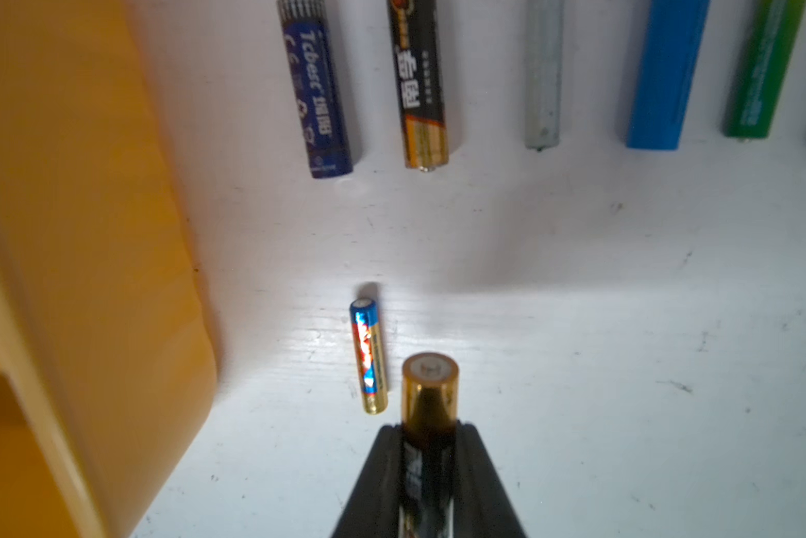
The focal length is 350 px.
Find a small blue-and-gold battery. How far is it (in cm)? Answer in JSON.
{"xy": [369, 358], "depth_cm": 12.7}
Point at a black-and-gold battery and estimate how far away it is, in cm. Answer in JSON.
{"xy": [430, 393], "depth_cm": 7.9}
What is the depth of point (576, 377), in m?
0.136
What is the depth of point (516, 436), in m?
0.145
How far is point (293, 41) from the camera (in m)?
0.096
